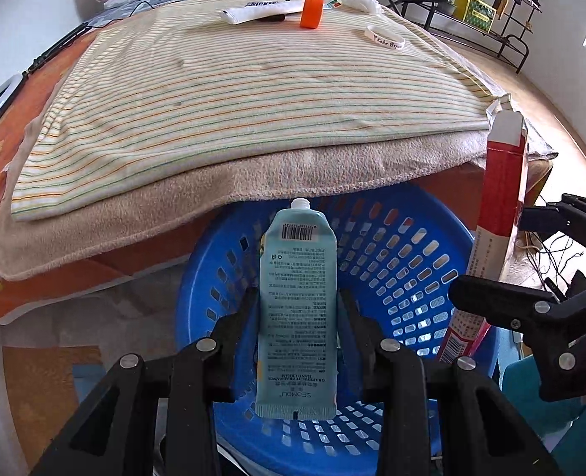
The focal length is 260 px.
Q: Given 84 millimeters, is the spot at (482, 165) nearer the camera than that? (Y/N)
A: N
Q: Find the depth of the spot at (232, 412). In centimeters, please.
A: The z-distance from the camera to the spot at (232, 412) is 14.0 centimeters.
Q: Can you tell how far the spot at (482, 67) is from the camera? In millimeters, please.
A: The camera is separated from the spot at (482, 67) by 1180 millimeters.
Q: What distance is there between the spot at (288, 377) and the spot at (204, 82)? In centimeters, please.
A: The actual distance between the spot at (288, 377) and the spot at (204, 82) is close to 20.3 centimeters.
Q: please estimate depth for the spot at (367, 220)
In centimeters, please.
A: Looking through the camera, the spot at (367, 220) is about 26.3 centimeters away.
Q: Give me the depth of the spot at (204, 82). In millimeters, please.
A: The spot at (204, 82) has a depth from the camera of 168 millimeters.
